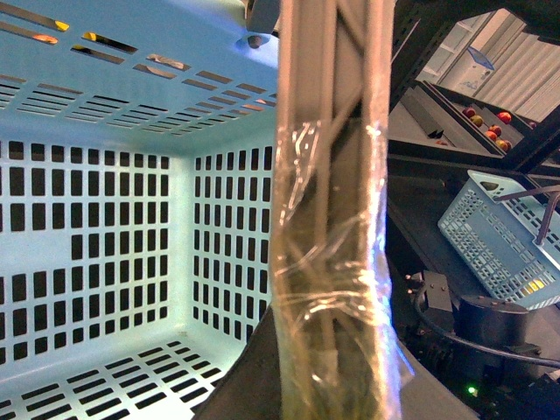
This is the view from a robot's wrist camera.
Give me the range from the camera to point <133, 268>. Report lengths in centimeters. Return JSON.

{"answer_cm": 33.6}

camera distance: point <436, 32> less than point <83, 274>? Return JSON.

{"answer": false}

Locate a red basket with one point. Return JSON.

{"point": null}

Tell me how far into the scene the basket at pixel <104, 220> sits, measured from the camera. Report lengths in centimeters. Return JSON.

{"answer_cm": 31.2}

